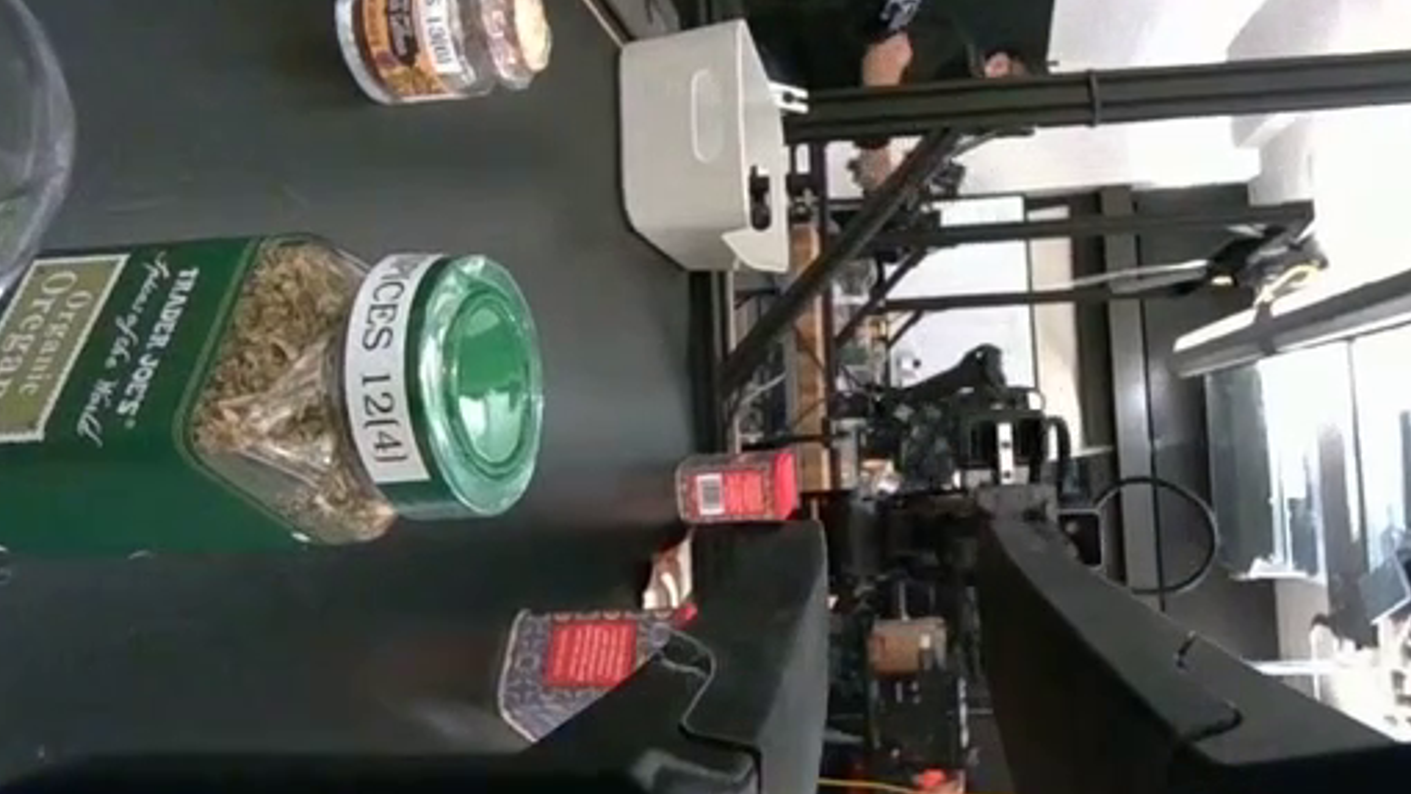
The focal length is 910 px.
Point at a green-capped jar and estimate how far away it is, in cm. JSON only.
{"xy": [236, 394], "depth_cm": 13.4}
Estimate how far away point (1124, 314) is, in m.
4.84
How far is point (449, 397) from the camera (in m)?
0.14
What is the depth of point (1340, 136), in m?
3.64
